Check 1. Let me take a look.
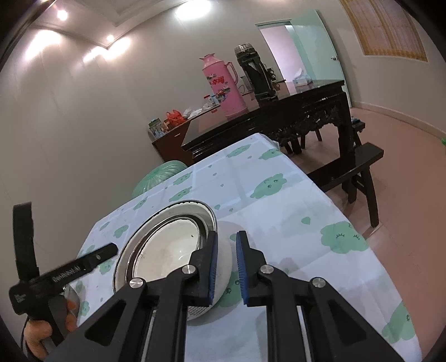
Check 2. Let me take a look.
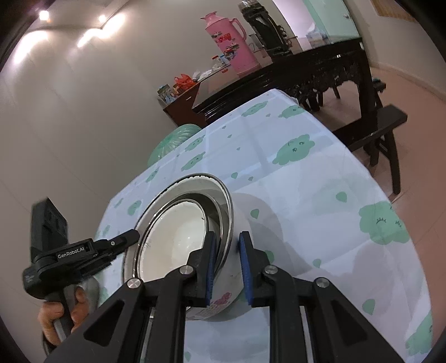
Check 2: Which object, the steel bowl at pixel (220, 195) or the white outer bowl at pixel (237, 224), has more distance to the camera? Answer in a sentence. Of the pair the steel bowl at pixel (220, 195) and the white outer bowl at pixel (237, 224), the one farther out is the steel bowl.
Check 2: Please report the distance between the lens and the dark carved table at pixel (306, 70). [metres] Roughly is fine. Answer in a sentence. The z-distance from the camera to the dark carved table at pixel (306, 70) is 0.5 m.
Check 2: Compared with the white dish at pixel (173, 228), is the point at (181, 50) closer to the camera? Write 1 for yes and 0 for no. 0
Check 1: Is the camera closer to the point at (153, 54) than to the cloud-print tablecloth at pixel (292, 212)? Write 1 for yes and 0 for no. 0
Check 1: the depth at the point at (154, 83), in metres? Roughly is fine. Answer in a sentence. The distance between the lens and the point at (154, 83) is 2.2 m.
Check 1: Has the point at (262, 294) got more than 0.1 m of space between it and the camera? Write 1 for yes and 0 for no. 0
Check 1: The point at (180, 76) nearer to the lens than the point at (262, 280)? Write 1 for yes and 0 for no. 0
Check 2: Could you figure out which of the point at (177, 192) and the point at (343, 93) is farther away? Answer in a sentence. Between the point at (177, 192) and the point at (343, 93), the more distant from the lens is the point at (343, 93).
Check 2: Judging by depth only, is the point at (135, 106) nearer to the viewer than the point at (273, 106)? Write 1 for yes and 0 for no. 0
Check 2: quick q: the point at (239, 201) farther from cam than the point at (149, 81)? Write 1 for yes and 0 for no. 0
